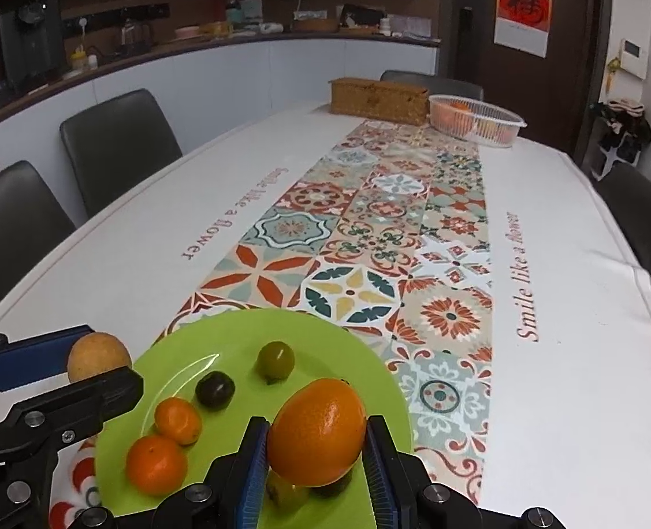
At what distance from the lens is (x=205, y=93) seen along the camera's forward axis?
4.462 ft

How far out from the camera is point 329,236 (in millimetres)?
424

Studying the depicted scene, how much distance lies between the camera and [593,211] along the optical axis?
0.563 m

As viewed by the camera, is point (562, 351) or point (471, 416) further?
point (562, 351)

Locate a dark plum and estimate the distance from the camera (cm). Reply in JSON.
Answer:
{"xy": [215, 388], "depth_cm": 22.6}

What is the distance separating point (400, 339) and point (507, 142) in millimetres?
765

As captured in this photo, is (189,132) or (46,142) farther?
(189,132)

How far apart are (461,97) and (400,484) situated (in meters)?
1.235

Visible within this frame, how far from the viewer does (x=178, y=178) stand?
0.598 metres

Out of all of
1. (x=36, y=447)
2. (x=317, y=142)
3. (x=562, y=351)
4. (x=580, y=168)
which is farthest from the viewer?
(x=580, y=168)

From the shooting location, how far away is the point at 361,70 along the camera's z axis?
169.4 cm

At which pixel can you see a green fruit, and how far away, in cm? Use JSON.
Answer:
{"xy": [276, 361], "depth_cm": 24.5}

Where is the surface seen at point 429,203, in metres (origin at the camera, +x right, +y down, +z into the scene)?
(0.151, -0.093, 0.505)

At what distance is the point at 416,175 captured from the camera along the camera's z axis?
586mm

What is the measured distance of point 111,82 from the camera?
90.7cm

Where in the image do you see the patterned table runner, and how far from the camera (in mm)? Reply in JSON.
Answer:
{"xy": [387, 222], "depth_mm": 452}

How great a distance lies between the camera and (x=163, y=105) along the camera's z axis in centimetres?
115.2

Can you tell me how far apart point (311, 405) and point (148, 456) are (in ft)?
0.452

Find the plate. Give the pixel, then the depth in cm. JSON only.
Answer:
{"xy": [173, 360], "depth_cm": 25.5}

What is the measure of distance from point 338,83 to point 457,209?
1.953ft

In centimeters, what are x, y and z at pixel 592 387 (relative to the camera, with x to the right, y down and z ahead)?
(25.3, 10.1, 25.1)
